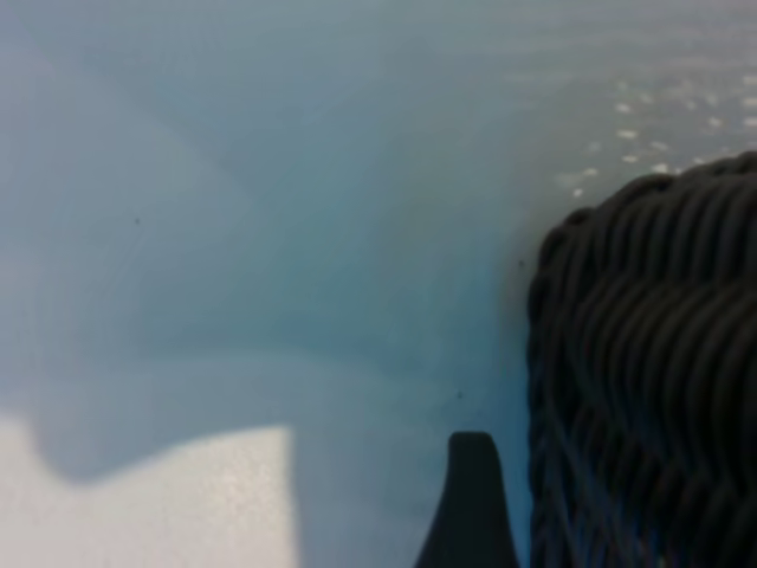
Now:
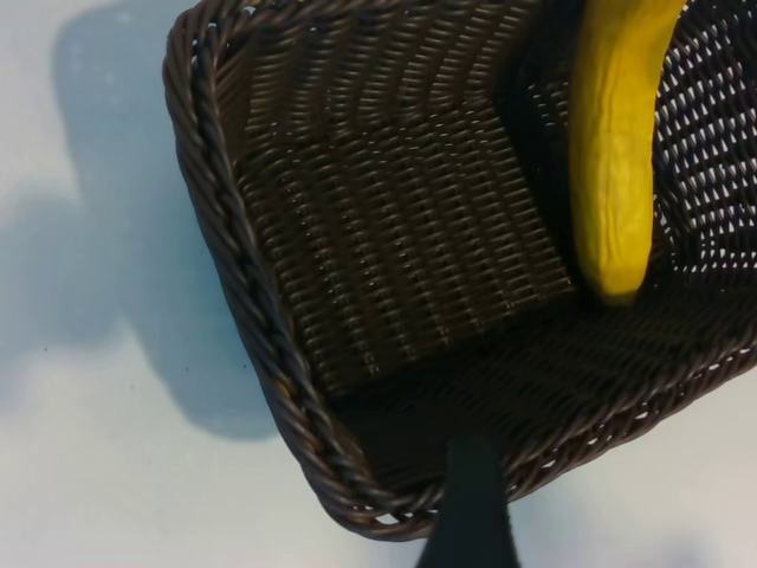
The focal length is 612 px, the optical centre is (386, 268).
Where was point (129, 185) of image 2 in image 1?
[318, 251]
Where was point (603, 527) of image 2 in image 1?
out of view
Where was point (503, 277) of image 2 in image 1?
out of view
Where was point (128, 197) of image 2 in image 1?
[308, 281]
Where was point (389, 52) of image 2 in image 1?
out of view
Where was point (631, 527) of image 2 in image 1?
out of view
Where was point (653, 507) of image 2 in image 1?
out of view
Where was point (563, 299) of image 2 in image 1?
out of view
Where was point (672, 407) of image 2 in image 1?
out of view
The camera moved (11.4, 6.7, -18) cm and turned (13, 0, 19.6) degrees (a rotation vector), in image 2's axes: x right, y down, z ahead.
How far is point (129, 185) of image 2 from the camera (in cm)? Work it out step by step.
Same point in image 1: (318, 251)
Lens distortion: small
Without the rotation = (318, 251) rotated by (-13, 0, -19.6) degrees = (339, 413)
Shift in y = 413 − 185 = 228 px
Pixels from centre = 413 − 268 = 145 px
Depth = (focal length × move down − pixels from centre × move ahead) / shift = (612 × 6.7 − 145 × (-18)) / 228 = (4100.4 − (-2610)) / 228 = 6710.4 / 228 = 29.4 cm
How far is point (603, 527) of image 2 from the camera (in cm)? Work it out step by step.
Same point in image 1: out of view, so can't triangulate
Depth ≈ 35.4 cm
